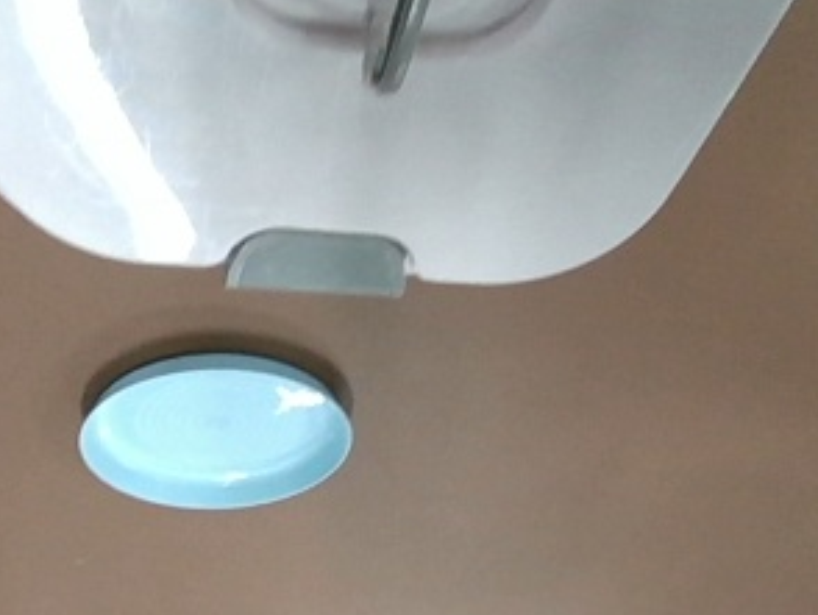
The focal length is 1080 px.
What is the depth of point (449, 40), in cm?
30.8
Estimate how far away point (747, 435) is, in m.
0.832
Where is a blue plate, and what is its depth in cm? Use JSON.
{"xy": [196, 432], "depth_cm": 75.5}
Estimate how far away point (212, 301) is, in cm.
64.1
